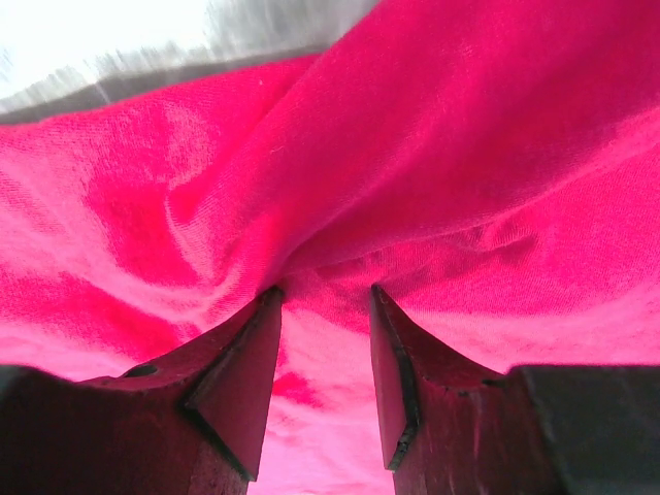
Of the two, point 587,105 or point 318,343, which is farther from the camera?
point 318,343

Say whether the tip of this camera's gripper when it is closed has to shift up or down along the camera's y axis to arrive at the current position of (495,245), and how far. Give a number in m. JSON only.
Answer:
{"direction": "up", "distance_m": 0.018}

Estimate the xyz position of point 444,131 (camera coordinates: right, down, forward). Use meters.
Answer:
(0.026, -0.028, 0.100)

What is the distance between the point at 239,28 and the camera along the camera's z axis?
86 millimetres

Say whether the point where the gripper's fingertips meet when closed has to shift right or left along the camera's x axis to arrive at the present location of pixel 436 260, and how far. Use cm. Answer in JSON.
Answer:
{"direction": "right", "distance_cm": 3.7}

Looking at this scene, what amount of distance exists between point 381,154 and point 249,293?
0.209 feet

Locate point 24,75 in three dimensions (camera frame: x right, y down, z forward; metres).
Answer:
(-0.074, -0.040, 0.094)

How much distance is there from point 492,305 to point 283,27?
0.338 ft

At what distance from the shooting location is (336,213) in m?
0.114

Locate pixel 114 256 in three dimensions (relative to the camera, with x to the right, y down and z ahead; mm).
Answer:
(-69, 3, 124)

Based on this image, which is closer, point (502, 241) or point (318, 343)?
point (502, 241)

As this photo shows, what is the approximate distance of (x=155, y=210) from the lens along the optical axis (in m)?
0.118

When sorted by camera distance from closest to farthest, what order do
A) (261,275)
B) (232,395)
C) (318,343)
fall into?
(232,395) → (261,275) → (318,343)

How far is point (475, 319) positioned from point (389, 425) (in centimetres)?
6.1

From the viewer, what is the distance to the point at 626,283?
12.6cm

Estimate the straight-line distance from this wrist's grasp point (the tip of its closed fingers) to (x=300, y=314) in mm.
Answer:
11

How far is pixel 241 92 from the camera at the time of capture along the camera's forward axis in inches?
3.70

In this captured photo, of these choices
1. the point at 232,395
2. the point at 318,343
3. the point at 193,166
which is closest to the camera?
the point at 232,395

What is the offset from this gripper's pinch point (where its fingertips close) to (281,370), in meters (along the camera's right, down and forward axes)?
(-0.020, 0.037, 0.030)

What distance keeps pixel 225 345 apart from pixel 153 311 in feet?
0.239

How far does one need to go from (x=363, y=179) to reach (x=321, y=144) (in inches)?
0.58

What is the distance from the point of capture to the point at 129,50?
3.53 inches

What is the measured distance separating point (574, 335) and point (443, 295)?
62 millimetres

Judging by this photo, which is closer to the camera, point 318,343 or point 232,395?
point 232,395

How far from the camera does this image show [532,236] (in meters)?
0.120

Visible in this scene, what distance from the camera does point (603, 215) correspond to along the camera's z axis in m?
0.114

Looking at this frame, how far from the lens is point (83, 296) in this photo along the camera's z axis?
0.473ft
